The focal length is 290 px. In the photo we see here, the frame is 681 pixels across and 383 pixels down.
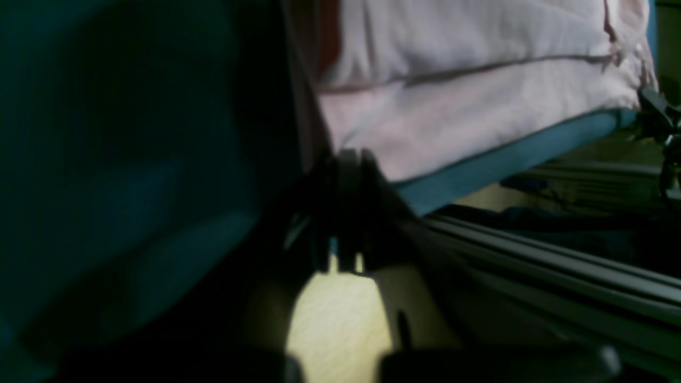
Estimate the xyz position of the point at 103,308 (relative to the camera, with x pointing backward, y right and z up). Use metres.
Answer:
(-0.091, -0.078, -0.037)

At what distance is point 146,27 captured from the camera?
8.5cm

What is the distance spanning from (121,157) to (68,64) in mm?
27

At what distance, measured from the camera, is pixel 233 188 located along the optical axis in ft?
0.357

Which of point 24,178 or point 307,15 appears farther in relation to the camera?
point 307,15

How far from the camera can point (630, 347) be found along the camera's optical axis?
22.5 centimetres

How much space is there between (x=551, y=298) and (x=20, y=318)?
1.122ft

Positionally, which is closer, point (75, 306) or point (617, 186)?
point (75, 306)

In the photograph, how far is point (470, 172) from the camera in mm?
213

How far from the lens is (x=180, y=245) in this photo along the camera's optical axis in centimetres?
10.1

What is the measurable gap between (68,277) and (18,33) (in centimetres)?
6.6

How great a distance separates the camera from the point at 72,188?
0.266 feet

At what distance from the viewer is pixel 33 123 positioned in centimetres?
7.3

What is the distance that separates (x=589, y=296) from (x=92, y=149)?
339 mm

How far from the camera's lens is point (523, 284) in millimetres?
278

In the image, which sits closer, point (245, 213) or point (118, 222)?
point (118, 222)

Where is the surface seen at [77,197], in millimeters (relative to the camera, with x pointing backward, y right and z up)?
(-82, -77, -1)
